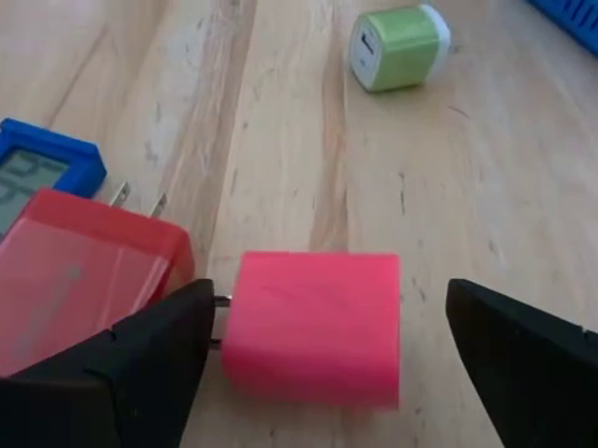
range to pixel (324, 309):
9.4 cm
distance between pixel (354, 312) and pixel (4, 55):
19.8 cm
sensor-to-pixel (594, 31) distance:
22.5 cm
